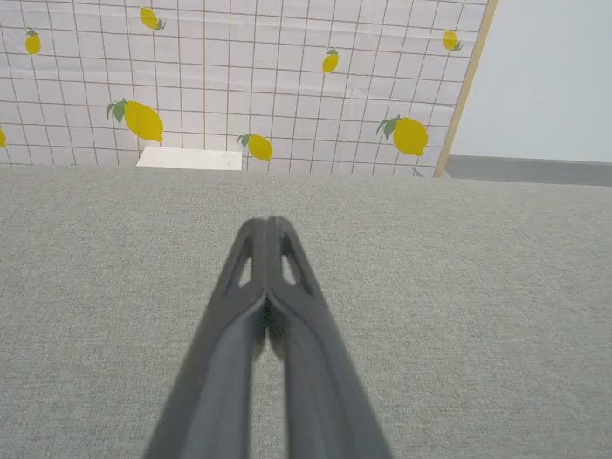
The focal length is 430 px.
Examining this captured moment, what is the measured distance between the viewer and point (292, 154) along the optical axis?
2.961 ft

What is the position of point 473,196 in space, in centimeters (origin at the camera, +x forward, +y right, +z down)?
(43.3, 15.8, -3.2)

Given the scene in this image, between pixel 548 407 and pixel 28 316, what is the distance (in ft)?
0.96

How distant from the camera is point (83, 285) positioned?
0.26m

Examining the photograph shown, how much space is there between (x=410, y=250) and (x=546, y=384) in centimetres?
12.0

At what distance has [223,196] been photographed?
1.218 ft

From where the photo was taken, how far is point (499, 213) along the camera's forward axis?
409 mm

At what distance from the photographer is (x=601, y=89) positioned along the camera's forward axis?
3.550 feet

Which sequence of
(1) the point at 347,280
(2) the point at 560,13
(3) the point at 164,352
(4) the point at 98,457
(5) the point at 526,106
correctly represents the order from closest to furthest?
1. (4) the point at 98,457
2. (3) the point at 164,352
3. (1) the point at 347,280
4. (2) the point at 560,13
5. (5) the point at 526,106

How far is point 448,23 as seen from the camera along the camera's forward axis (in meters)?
0.78

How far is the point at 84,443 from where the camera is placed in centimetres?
19.0

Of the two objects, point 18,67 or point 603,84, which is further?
point 603,84

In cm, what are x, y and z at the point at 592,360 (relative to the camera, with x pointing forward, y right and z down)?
(27.4, 16.5, 7.6)

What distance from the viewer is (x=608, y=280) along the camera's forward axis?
346 millimetres

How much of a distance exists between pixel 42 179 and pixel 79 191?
0.154ft

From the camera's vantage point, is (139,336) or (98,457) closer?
(98,457)

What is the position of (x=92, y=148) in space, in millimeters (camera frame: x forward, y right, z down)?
(840, -443, -168)

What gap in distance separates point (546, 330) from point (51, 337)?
0.30 metres

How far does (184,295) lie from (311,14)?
2.115 ft

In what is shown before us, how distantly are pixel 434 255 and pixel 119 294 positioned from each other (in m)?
0.23

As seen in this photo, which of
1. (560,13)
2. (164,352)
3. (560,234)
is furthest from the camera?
(560,13)

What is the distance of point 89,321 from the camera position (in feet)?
0.79
